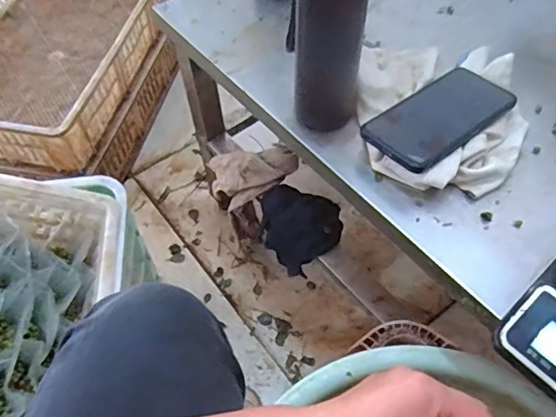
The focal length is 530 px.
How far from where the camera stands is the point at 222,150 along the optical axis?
2.831 feet

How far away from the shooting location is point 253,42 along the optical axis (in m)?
0.665

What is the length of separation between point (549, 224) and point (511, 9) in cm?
33.3

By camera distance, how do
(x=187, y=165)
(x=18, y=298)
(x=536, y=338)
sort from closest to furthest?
(x=536, y=338) → (x=18, y=298) → (x=187, y=165)

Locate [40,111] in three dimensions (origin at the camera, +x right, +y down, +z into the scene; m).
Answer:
(-0.472, -0.194, 1.057)

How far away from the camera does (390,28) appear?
65.4 cm

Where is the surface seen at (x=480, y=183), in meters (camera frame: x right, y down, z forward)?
(0.193, -0.024, 0.506)

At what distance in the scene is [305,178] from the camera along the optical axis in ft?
3.383

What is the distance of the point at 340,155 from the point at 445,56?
188mm

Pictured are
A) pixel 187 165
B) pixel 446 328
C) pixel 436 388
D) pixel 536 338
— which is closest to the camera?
pixel 436 388

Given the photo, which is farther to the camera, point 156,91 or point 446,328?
point 156,91

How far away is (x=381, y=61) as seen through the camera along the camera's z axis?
0.585m

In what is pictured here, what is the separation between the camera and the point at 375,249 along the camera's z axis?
986 millimetres

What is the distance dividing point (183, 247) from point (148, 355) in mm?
631

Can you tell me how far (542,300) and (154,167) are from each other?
0.847 m

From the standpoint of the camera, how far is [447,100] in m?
0.548

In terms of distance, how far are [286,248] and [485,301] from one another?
36.1cm

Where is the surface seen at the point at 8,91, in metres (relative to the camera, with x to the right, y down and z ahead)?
(-0.550, -0.238, 1.085)

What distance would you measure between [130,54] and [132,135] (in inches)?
6.35

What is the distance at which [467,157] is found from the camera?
1.682ft

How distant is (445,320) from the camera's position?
0.898m

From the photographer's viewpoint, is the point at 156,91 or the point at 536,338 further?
the point at 156,91

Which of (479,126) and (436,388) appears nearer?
(436,388)
